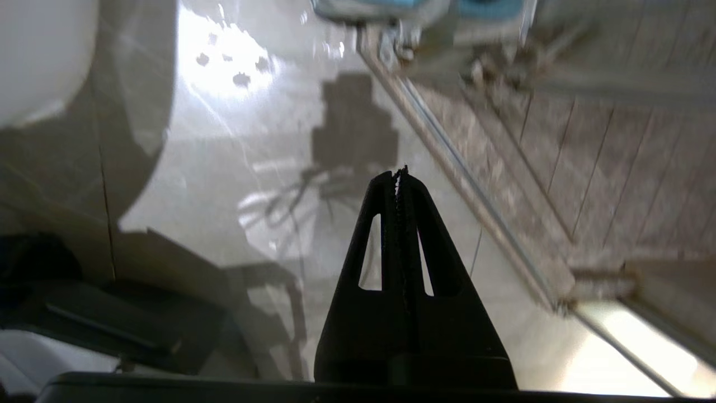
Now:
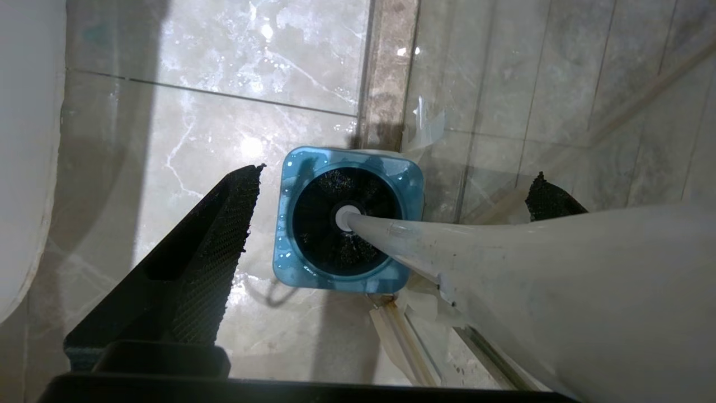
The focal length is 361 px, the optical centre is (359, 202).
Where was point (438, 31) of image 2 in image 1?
out of view
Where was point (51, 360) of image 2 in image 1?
[118, 135]
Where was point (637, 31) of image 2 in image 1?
out of view
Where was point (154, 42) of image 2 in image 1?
out of view
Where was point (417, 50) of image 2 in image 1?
out of view
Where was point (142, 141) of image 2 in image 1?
out of view
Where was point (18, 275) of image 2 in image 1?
[81, 49]
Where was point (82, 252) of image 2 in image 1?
[131, 33]
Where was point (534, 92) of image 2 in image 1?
out of view
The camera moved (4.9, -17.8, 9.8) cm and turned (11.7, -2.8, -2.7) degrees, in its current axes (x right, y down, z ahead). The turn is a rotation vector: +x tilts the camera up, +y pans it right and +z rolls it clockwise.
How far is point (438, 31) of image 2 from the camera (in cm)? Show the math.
Match in image 1: out of view, so can't triangulate
Depth ≈ 42.6 cm
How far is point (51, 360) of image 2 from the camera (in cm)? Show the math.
Match in image 1: (118, 135)
Lens distortion: small
Without the rotation = (118, 135) rotated by (-11.7, 2.8, 2.7) degrees = (149, 200)
Parallax in y = 200 - 360 = -160 px
Pixels from centre = 200 - 202 = -2 px
Depth = (focal length · move down - pixels from centre · move ahead) / parallax = (361 · (-17.8) - (-2) · 9.8) / (-160) = (-6425.8 - (-19.6)) / (-160) = -6406.2 / (-160) = 40.0 cm
